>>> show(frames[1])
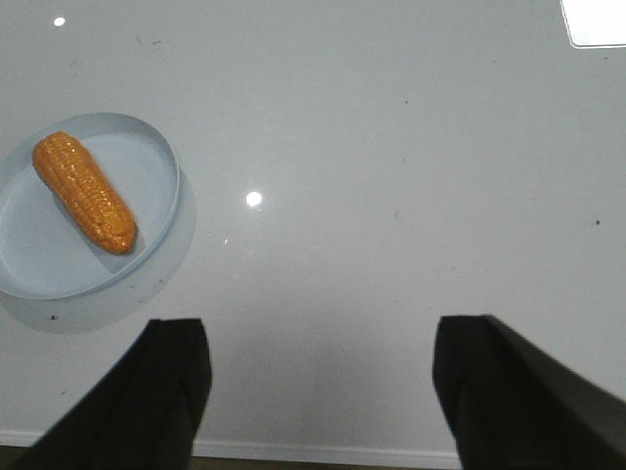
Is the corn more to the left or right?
left
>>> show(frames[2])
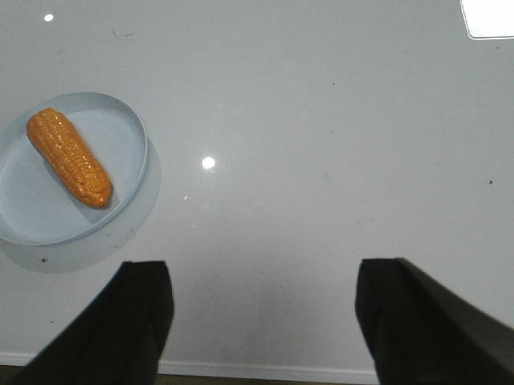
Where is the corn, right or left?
left
